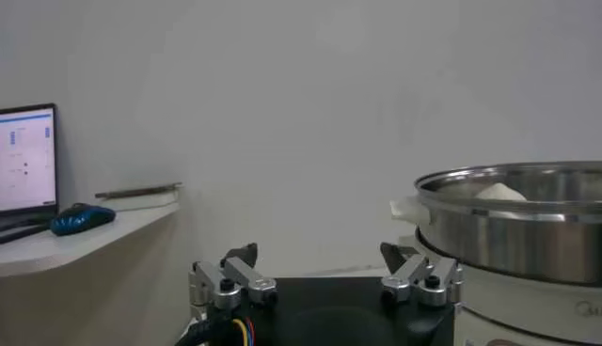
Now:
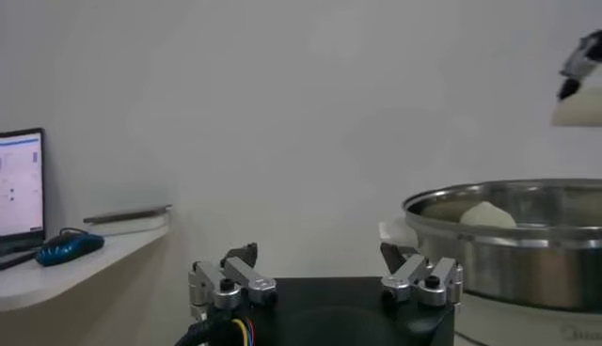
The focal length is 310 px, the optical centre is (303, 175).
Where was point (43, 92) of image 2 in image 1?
[55, 68]
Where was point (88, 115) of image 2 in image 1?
[100, 91]
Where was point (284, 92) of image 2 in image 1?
[295, 71]
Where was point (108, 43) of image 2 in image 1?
[119, 19]
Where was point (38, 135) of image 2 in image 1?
[50, 111]
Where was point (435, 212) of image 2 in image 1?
[448, 192]
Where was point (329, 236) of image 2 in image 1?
[337, 218]
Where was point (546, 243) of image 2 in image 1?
[562, 217]
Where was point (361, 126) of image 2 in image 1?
[373, 107]
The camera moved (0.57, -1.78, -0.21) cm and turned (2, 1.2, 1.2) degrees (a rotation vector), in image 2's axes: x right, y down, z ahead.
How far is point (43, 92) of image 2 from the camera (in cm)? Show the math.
Same point in image 1: (55, 68)
Lens distortion: small
Corrected for the turn = (55, 68) rotated by (-2, -1.2, -1.2) degrees = (45, 84)
Shift in y = 84 - 92 = -8 px, too small to triangulate
Depth: about 63.1 cm
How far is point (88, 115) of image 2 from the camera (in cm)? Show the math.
Same point in image 1: (100, 91)
Lens distortion: small
Corrected for the turn = (100, 91) rotated by (-2, -1.2, -1.2) degrees = (91, 106)
Shift in y = 106 - 115 = -9 px, too small to triangulate
Depth: about 63.5 cm
